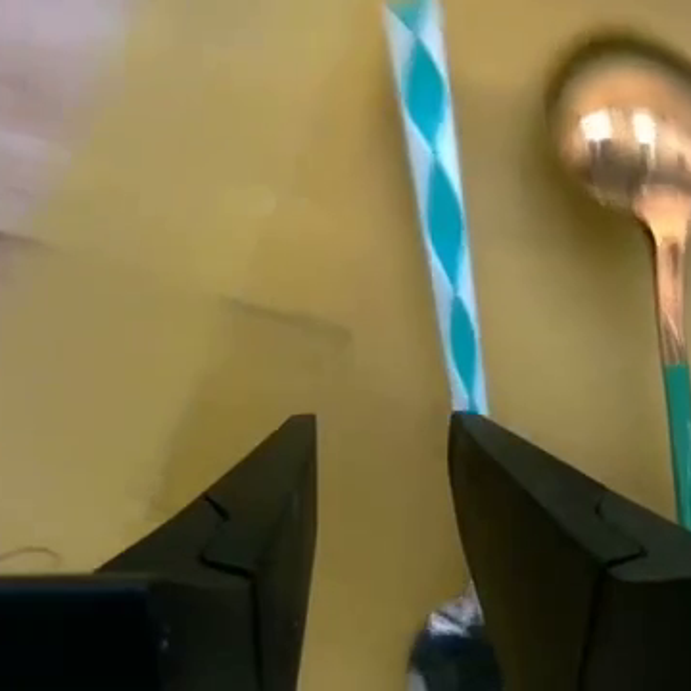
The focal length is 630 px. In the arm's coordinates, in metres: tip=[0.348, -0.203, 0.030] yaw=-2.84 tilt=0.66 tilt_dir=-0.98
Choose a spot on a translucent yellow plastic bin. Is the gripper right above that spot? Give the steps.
Translucent yellow plastic bin: at (167, 250)
Going straight down, the gripper lands at: (419, 467)
Offset right in the picture ≈ -0.067 m
Offset up in the picture ≈ 0.058 m
Picture right, in the arm's axes = (cos(yaw), sin(yaw)) = (cos(-2.84), sin(-2.84)) = (-0.955, -0.297)
Picture up, in the arm's axes = (-sin(yaw), cos(yaw)) = (0.297, -0.955)
Move = offset right * picture right + offset up * picture up = -0.067 * (-0.955, -0.297) + 0.058 * (0.297, -0.955) = (0.081, -0.035) m
New position = tip + move = (0.348, -0.203) + (0.081, -0.035) = (0.429, -0.238) m
Length of the move = sqrt(0.081^2 + (-0.035)^2) = 0.088 m
Lined up (within 0.02 m)? 0.088 >= 0.02, so no
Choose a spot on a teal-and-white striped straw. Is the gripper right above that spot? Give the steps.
Teal-and-white striped straw: at (434, 212)
Going straight down, the gripper lands at: (419, 467)
Offset right in the picture ≈ 0.007 m
Offset up in the picture ≈ 0.062 m
Picture right, in the arm's axes = (cos(yaw), sin(yaw)) = (cos(-2.84), sin(-2.84)) = (-0.955, -0.297)
Picture up, in the arm's axes = (-sin(yaw), cos(yaw)) = (0.297, -0.955)
Move = offset right * picture right + offset up * picture up = 0.007 * (-0.955, -0.297) + 0.062 * (0.297, -0.955) = (0.012, -0.061) m
New position = tip + move = (0.348, -0.203) + (0.012, -0.061) = (0.360, -0.264) m
Length of the move = sqrt(0.012^2 + (-0.061)^2) = 0.062 m
Lined up (within 0.02 m)? 0.062 >= 0.02, so no
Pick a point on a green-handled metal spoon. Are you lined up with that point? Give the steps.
Green-handled metal spoon: at (653, 192)
Going straight down, the gripper lands at: (419, 467)
Offset right in the picture ≈ 0.056 m
Offset up in the picture ≈ 0.060 m
Picture right, in the arm's axes = (cos(yaw), sin(yaw)) = (cos(-2.84), sin(-2.84)) = (-0.955, -0.297)
Picture up, in the arm's axes = (-sin(yaw), cos(yaw)) = (0.297, -0.955)
Move = offset right * picture right + offset up * picture up = 0.056 * (-0.955, -0.297) + 0.060 * (0.297, -0.955) = (-0.036, -0.074) m
New position = tip + move = (0.348, -0.203) + (-0.036, -0.074) = (0.312, -0.277) m
Length of the move = sqrt((-0.036)^2 + (-0.074)^2) = 0.082 m
Lined up (within 0.02 m)? 0.082 >= 0.02, so no
